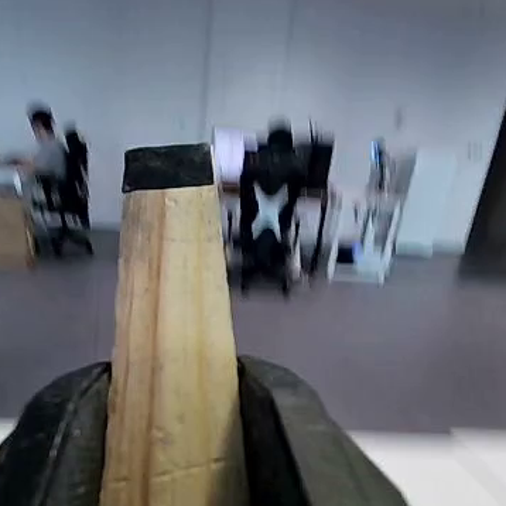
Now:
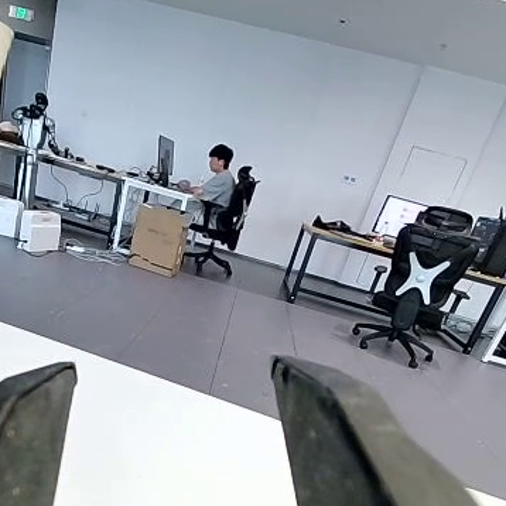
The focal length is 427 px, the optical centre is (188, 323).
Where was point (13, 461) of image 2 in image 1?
on the gripper
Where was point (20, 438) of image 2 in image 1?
on the gripper
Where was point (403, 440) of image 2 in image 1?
on the gripper
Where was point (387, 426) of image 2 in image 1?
on the gripper
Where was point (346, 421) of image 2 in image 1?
on the gripper
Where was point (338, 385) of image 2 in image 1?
on the gripper
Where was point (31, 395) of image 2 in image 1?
on the gripper
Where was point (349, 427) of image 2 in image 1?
on the gripper
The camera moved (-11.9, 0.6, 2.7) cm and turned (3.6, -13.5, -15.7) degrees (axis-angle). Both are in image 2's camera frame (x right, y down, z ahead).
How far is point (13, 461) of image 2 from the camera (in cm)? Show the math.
In image 1: it moves with the camera, so can't triangulate
Estimated depth ~ 6.9 cm
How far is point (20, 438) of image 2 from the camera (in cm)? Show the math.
In image 1: it moves with the camera, so can't triangulate
Estimated depth ~ 7.2 cm
